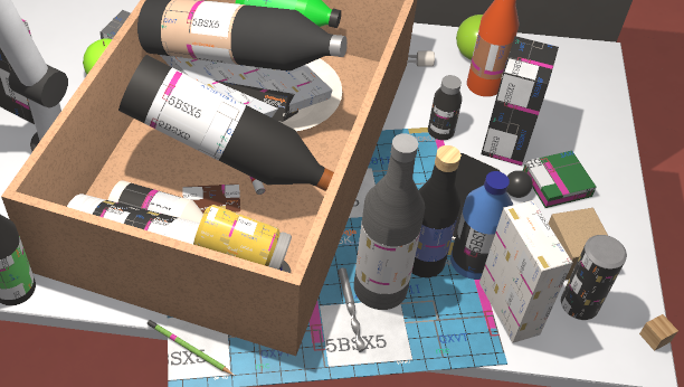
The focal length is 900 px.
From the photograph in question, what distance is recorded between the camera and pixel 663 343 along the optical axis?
4.075 ft

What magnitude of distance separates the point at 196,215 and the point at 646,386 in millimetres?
644

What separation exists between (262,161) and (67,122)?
27.3 centimetres

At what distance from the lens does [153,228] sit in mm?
1172

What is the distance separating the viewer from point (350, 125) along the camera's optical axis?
1466mm

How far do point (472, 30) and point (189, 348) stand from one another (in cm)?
72.7

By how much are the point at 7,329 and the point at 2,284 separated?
0.85 meters

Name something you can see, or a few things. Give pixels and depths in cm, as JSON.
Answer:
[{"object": "plug", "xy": [423, 58], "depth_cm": 155.4}, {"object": "bottle", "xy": [234, 34], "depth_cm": 127.4}]

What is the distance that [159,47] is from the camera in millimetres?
1332

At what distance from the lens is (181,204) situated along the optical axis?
125.7 cm

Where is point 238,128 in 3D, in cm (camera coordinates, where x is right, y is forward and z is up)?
(-14.1, 122.6, 8.9)

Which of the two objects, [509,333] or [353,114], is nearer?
[509,333]

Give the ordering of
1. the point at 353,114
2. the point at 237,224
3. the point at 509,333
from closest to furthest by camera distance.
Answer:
the point at 237,224
the point at 509,333
the point at 353,114

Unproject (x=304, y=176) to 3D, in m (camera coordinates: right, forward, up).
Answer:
(-0.053, 1.265, 0.024)

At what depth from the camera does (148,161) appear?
139.2 cm

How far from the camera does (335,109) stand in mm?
1454

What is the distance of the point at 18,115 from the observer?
4.722ft
